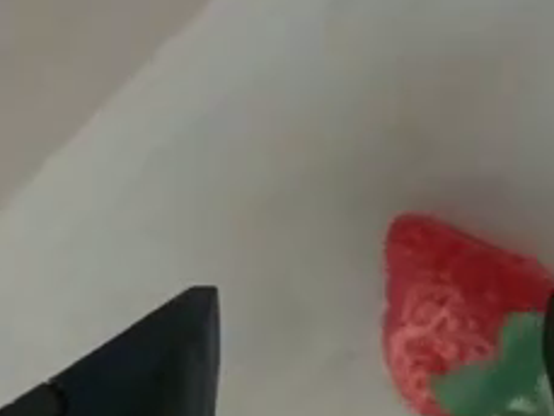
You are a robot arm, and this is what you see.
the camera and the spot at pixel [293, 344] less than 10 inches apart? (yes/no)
yes
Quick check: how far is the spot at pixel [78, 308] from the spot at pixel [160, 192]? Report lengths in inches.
1.3
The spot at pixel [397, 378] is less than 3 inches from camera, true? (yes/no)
no
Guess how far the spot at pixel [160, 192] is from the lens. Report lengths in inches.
6.3
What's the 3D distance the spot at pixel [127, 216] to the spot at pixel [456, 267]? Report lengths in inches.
2.7
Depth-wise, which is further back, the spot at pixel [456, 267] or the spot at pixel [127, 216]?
spot at pixel [127, 216]
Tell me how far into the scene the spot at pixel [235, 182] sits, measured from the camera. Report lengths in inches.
6.2
